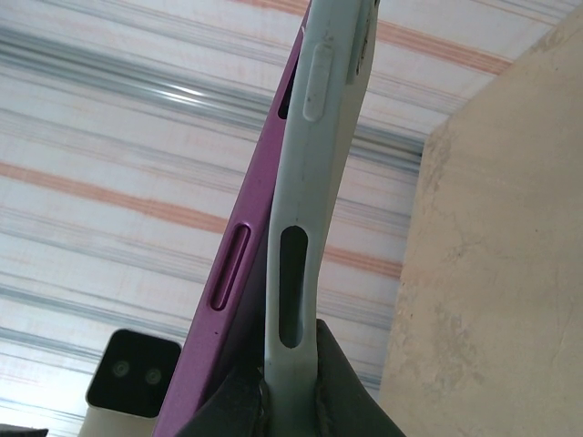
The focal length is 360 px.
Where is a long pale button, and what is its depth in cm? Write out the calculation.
Pixel: (321, 67)
Endpoints: (311, 121), (325, 43)
Size in pixels = √((325 − 311)² + (121 − 43)²) = 79 px
Physical size ≈ 1.6 cm
Depth = focal length × physical size ÷ size in pixels = 360 × 1.6 ÷ 79 = 7.3 cm
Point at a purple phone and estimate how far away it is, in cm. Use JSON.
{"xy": [231, 302], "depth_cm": 8.0}
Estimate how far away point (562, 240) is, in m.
0.32
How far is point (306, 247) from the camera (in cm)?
6.9
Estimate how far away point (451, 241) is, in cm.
52.0
